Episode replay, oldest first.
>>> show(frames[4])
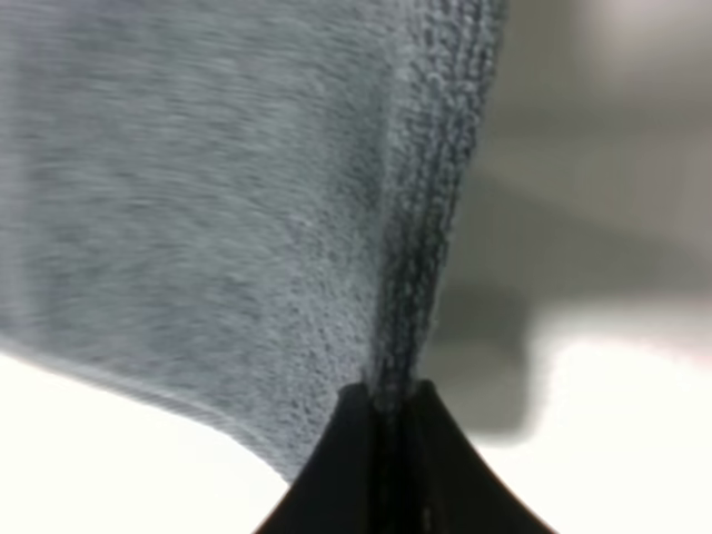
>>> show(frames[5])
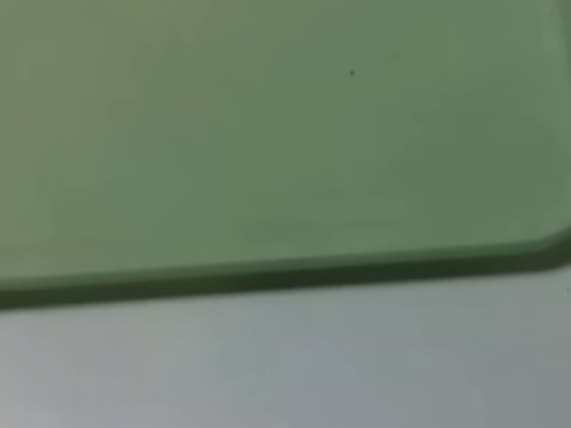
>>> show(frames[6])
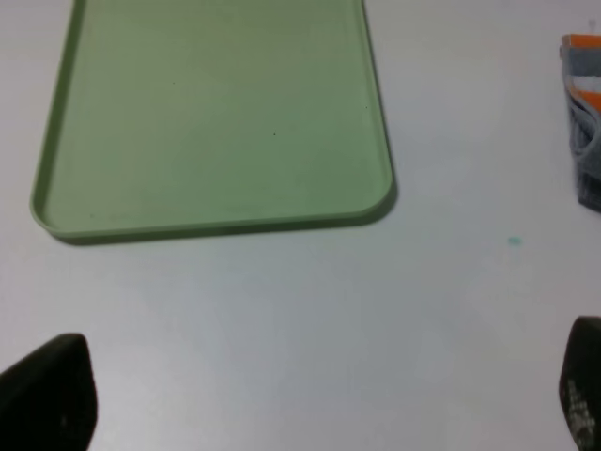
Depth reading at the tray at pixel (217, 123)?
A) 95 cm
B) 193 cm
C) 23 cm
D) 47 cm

D

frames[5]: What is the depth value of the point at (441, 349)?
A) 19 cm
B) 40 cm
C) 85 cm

B

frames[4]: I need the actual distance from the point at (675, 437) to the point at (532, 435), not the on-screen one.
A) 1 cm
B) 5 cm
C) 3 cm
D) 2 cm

C

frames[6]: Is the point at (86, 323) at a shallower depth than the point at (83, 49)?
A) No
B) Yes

B

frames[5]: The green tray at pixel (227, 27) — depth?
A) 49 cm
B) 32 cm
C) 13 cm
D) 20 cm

A

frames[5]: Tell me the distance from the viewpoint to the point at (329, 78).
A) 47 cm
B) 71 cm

A

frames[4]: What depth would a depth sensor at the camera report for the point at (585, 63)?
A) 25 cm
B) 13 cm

B

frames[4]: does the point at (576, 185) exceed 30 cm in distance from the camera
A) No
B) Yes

A

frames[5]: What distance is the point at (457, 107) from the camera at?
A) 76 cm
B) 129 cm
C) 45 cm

C

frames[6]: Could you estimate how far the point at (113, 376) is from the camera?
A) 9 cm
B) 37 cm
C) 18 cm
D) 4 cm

B

